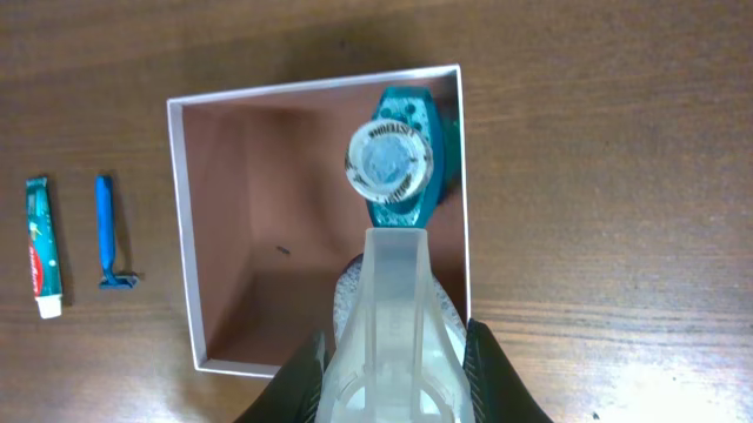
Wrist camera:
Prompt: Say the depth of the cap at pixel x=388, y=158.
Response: 14.1 cm.

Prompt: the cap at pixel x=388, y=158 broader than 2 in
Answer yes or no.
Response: No

